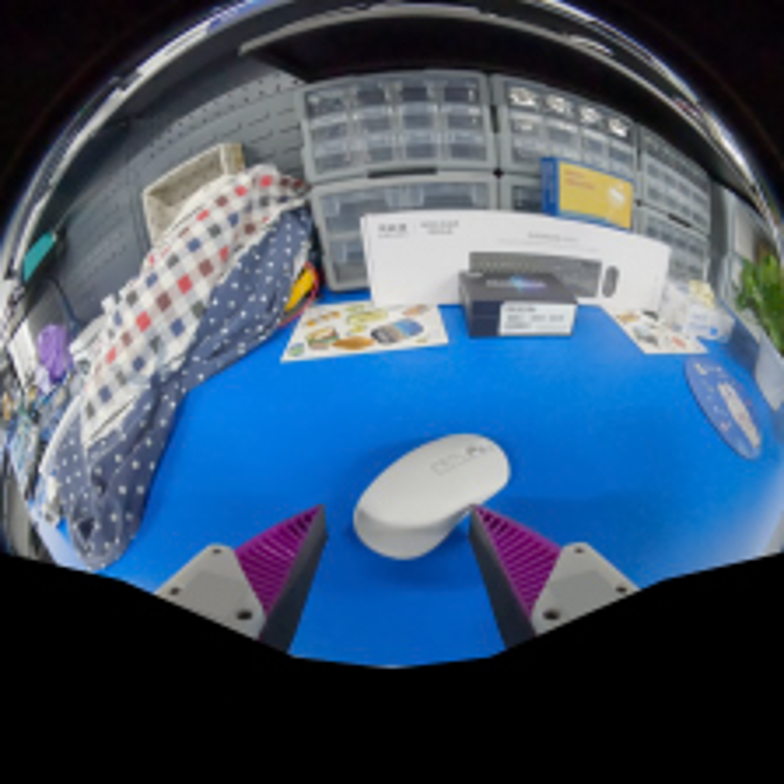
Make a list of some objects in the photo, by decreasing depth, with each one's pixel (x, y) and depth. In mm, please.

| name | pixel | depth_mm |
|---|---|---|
| sticker sheet | [351, 327] | 410 |
| plastic drawer cabinet | [337, 211] | 400 |
| plastic drawer cabinet | [523, 194] | 359 |
| small black box | [495, 302] | 329 |
| blue and yellow box | [572, 190] | 292 |
| checkered cloth | [155, 320] | 280 |
| white computer mouse | [425, 491] | 190 |

